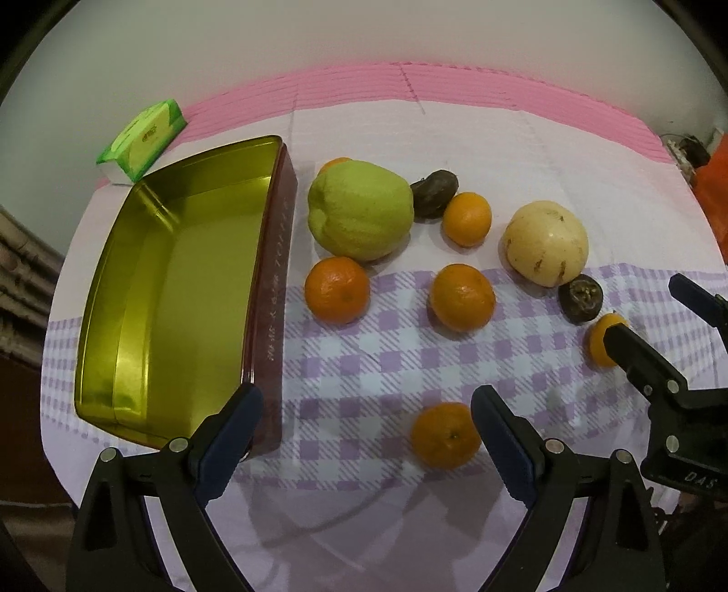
Query: Once the picture is given a quarter turn to the left, is the tangerine seen at (337, 284) positioned higher or lower than the dark fruit seen at (580, 297)?
A: higher
B: lower
Result: B
Query: Knock the dark fruit seen at (580, 297) into the tangerine seen at (337, 284): which way does the tangerine seen at (337, 284) go on camera, left or right?
A: right
B: left
Result: B
